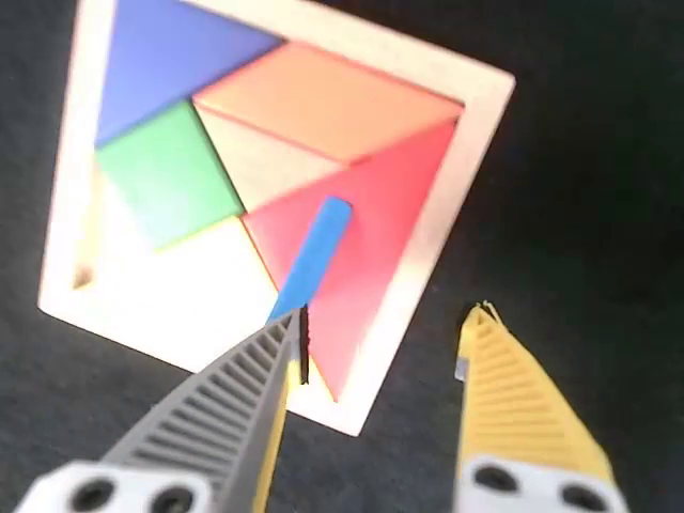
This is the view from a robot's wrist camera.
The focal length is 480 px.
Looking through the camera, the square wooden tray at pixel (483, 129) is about 13.6 centimetres away.
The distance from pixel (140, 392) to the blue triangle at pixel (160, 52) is 12.2 centimetres.
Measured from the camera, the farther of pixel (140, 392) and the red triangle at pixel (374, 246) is pixel (140, 392).
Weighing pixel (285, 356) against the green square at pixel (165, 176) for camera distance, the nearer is pixel (285, 356).
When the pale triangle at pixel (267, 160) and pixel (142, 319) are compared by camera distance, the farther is pixel (142, 319).
